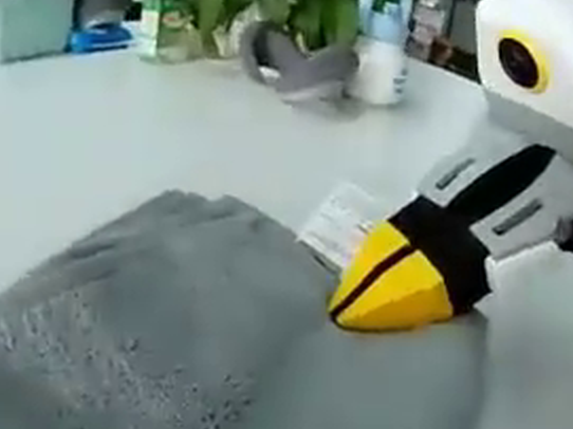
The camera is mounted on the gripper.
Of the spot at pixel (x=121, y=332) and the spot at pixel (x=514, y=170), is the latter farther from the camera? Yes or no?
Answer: yes
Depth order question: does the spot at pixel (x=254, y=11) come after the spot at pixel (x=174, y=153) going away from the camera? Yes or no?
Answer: yes
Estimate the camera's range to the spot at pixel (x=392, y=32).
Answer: roughly 60.5cm
